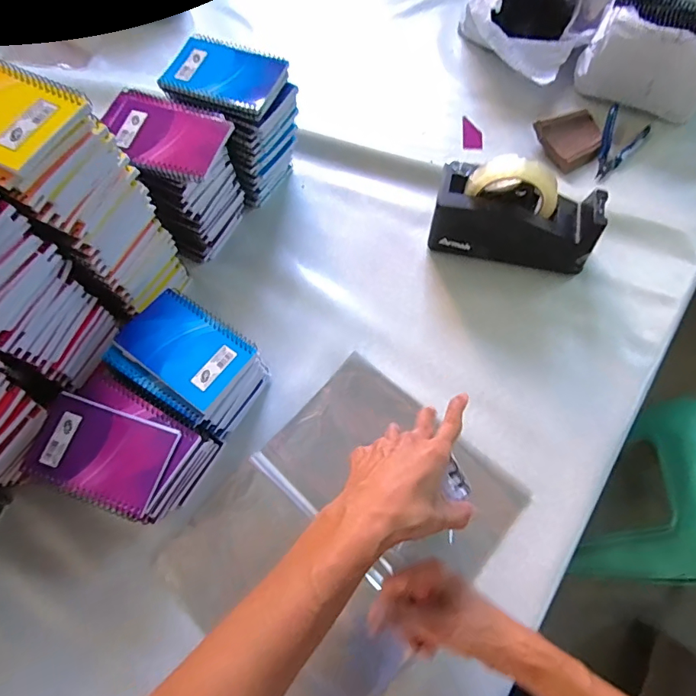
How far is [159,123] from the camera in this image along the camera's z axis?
0.496 metres

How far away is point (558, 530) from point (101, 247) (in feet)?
1.790

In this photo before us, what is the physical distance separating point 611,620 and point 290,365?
128.5cm

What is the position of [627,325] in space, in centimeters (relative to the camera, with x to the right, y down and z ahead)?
(35.6, -2.9, 56.5)

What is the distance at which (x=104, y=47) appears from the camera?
81.5cm

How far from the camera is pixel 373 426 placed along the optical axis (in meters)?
0.511

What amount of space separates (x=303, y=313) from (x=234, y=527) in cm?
26.8

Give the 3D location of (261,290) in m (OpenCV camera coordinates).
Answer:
(-0.116, -0.077, 0.596)

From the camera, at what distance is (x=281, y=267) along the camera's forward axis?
0.615 meters

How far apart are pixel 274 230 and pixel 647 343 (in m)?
0.514

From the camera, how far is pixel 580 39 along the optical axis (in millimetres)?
712

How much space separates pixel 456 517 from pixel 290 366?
0.285 metres

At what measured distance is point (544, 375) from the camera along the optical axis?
542 millimetres

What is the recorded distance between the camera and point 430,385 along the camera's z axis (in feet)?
1.755

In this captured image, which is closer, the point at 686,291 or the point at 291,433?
the point at 291,433

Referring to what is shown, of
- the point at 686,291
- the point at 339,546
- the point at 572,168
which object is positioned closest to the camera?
the point at 339,546

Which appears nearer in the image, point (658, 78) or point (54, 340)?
point (54, 340)

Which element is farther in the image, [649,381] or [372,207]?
[372,207]

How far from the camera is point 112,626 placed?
1.482 feet

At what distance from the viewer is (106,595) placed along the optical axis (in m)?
0.460

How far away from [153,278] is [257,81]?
269 millimetres

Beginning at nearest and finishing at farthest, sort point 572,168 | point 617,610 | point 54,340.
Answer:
point 54,340 → point 572,168 → point 617,610

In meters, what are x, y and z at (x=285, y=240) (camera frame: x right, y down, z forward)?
(-0.089, -0.153, 0.635)
